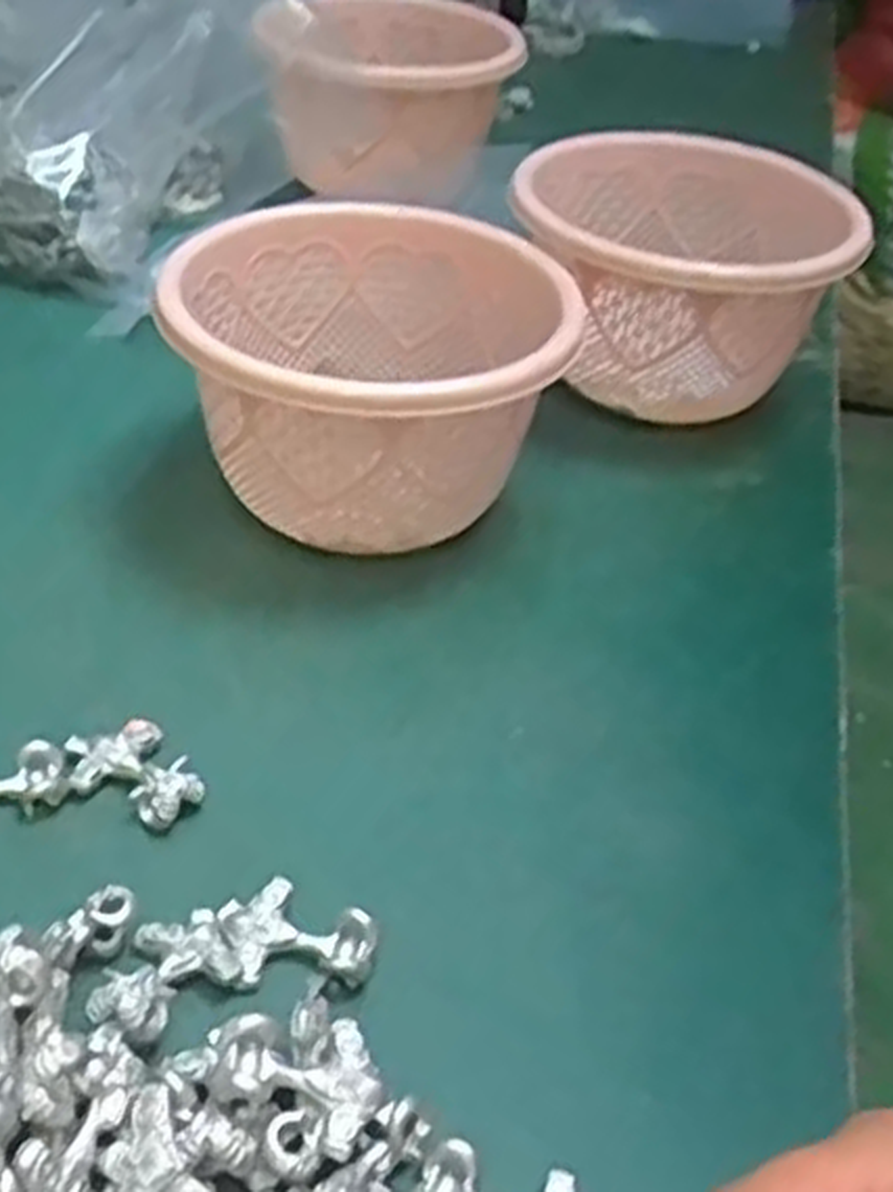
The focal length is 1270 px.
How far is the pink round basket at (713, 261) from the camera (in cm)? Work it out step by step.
Edge pixels: (514, 217), (871, 219)
Physical span ≈ 16.5 cm
Span in pixels = √((871 − 514)² + (219 − 217)²) = 357 px
Depth = focal length × physical span / span in pixels = 1270 × 16.5 / 357 = 58.7 cm
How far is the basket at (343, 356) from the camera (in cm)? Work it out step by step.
Edge pixels: (153, 319), (584, 319)
Physical span ≈ 16.1 cm
Span in pixels = 584 − 153 = 431 px
Depth = focal length × physical span / span in pixels = 1270 × 16.1 / 431 = 47.4 cm
